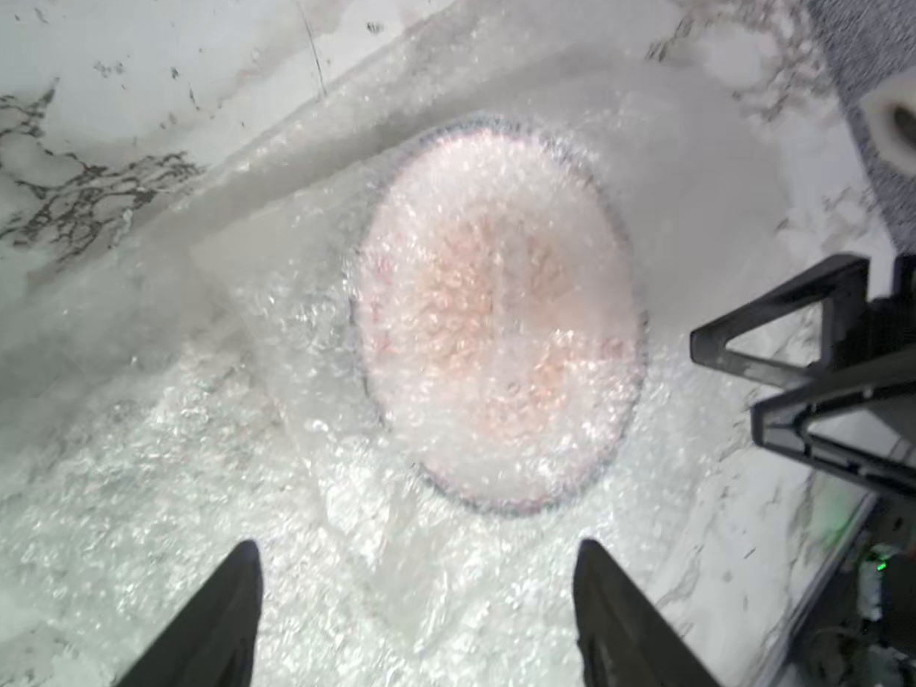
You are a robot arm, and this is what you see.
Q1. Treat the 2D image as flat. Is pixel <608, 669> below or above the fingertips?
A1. Below.

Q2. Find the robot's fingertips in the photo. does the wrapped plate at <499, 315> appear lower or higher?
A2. Higher.

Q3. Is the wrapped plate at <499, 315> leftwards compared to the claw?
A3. No.

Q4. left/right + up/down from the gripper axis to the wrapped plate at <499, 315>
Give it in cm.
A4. 4.9 to the right, 4.4 down

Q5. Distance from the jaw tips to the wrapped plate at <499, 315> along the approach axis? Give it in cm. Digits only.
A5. 15.9

